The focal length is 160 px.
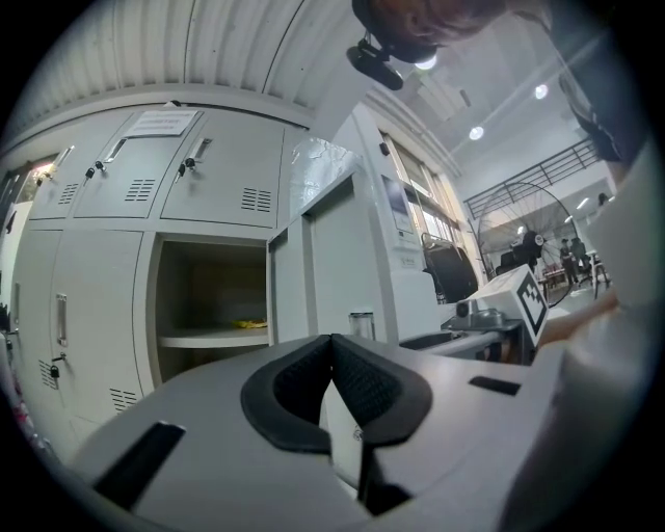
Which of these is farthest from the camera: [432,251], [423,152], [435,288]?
[423,152]

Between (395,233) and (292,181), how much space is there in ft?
3.652

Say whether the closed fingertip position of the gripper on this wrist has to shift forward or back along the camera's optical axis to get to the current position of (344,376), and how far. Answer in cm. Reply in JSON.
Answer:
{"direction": "back", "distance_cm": 2.2}

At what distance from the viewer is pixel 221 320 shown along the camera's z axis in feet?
1.633

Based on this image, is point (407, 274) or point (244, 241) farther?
point (407, 274)

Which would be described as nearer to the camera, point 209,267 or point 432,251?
point 209,267

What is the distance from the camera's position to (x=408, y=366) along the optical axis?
6.1 cm

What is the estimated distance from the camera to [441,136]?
3259mm

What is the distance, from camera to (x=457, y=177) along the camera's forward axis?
458.2 cm

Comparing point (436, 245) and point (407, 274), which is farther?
point (436, 245)

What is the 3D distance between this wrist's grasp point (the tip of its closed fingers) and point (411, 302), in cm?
41.2

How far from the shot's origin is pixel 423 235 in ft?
5.323

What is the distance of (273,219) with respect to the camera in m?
0.348

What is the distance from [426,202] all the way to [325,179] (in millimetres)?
3109

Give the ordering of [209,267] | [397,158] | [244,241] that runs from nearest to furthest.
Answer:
[244,241]
[209,267]
[397,158]

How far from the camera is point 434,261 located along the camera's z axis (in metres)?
1.449

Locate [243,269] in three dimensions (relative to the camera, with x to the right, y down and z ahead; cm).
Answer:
(-35.3, 3.2, 58.2)

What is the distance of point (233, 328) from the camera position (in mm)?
403

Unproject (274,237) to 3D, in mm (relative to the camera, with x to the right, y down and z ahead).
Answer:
(-119, -51, 317)

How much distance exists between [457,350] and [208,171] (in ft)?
1.730

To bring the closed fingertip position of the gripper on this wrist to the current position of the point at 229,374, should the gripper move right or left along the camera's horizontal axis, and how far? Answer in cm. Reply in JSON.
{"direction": "left", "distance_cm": 5.5}

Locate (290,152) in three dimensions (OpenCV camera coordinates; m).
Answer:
(-0.129, -0.347, 0.428)

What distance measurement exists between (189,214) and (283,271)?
238 millimetres

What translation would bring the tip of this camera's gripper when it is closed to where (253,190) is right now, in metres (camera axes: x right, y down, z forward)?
(-0.198, -0.226, 0.228)

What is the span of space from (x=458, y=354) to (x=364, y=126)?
2.740 metres

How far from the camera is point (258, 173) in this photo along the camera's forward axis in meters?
0.356

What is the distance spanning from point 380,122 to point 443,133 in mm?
2123
